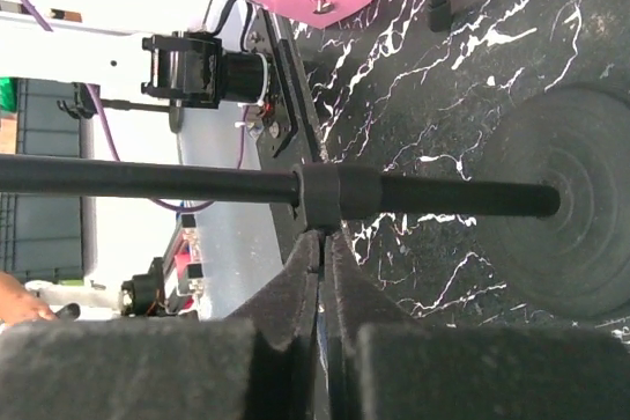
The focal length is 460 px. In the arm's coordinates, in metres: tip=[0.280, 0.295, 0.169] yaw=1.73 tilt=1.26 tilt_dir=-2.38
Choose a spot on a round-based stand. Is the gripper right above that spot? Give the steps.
Round-based stand: at (617, 247)
Where the gripper would land: (560, 231)
Offset right in the image ~ 0.026 m
Offset up in the image ~ -0.005 m
Image right, in the arm's axes = (cos(yaw), sin(yaw)) = (cos(1.73), sin(1.73)) = (-0.159, 0.987)
Image up, in the arm's axes = (-sin(yaw), cos(yaw)) = (-0.987, -0.159)
Move = offset right * image right + offset up * image up = 0.026 * (-0.159, 0.987) + (-0.005) * (-0.987, -0.159) = (0.001, 0.026) m
New position = tip + move = (0.280, 0.295) + (0.001, 0.026) = (0.281, 0.321) m
Distance to move = sqrt(0.001**2 + 0.026**2) = 0.026 m
Lined up (within 0.02 m)? 0.026 >= 0.02, so no
